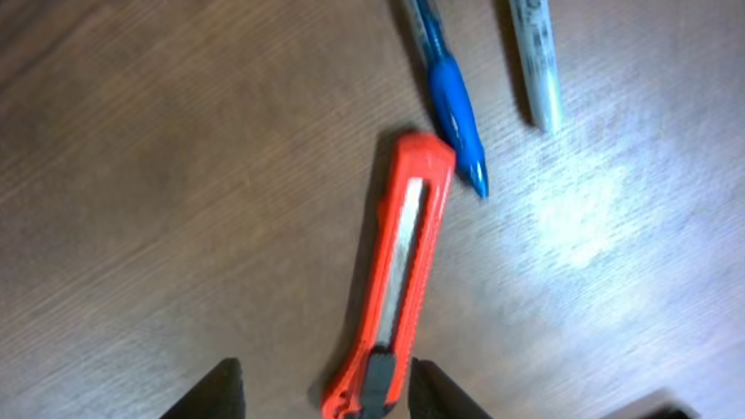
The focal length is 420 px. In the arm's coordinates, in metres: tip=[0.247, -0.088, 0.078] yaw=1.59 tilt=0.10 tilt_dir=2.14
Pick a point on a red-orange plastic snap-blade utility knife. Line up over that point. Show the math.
Red-orange plastic snap-blade utility knife: at (362, 393)
Going straight down, the gripper lands at: (311, 231)
Gap right in the picture ≈ 0.023 m
Gap up in the picture ≈ -0.079 m
Picture right, in the arm's axes = (cos(yaw), sin(yaw)) = (cos(1.59), sin(1.59)) = (-0.019, 1.000)
Picture up, in the arm's axes = (-sin(yaw), cos(yaw)) = (-1.000, -0.019)
Move = gap right × picture right + gap up × picture up = 0.023 × (-0.019, 1.000) + (-0.079) × (-1.000, -0.019) = (0.079, 0.025) m
New position = tip + move = (0.247, -0.088) + (0.079, 0.025) = (0.326, -0.063) m
Length of the move = √(0.079² + 0.025²) = 0.083 m
Lined up already (within 0.02 m)? 0.083 ≥ 0.02, so no
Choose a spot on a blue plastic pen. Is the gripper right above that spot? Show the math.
Blue plastic pen: at (449, 92)
Going straight down, the gripper lands at: (311, 231)
Gap right in the picture ≈ 0.049 m
Gap up in the picture ≈ 0.057 m
Picture right, in the arm's axes = (cos(yaw), sin(yaw)) = (cos(1.59), sin(1.59)) = (-0.019, 1.000)
Picture up, in the arm's axes = (-sin(yaw), cos(yaw)) = (-1.000, -0.019)
Move = gap right × picture right + gap up × picture up = 0.049 × (-0.019, 1.000) + 0.057 × (-1.000, -0.019) = (-0.058, 0.048) m
New position = tip + move = (0.247, -0.088) + (-0.058, 0.048) = (0.189, -0.040) m
Length of the move = √((-0.058)² + 0.048²) = 0.075 m
Lined up (within 0.02 m)? 0.075 ≥ 0.02, so no
